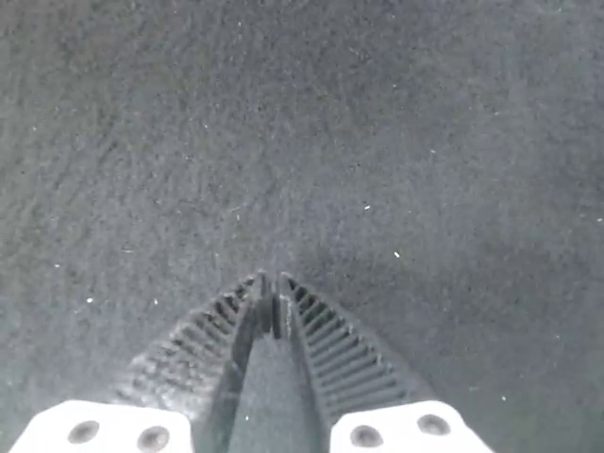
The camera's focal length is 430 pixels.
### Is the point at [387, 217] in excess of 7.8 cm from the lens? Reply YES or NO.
YES

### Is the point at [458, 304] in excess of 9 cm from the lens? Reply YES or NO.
YES

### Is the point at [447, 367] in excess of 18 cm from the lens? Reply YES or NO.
NO

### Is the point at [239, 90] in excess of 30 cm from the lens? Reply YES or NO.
NO

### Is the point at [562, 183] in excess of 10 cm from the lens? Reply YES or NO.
YES

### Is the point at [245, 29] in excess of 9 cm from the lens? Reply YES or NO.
YES

